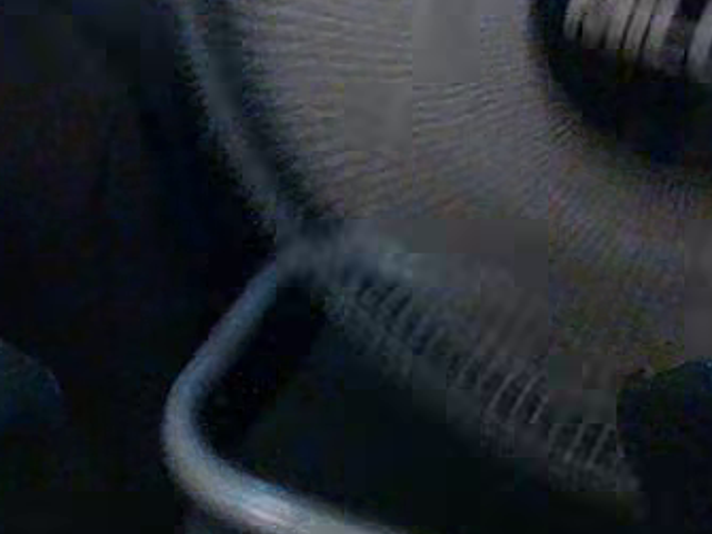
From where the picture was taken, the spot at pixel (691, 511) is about 9.0 cm away.
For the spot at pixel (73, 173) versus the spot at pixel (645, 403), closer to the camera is the spot at pixel (645, 403).
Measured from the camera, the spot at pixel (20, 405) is 8.7 cm away.
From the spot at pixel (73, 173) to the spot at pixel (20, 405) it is 40.0 cm.
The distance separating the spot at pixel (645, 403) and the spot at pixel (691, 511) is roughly 1.5 cm.
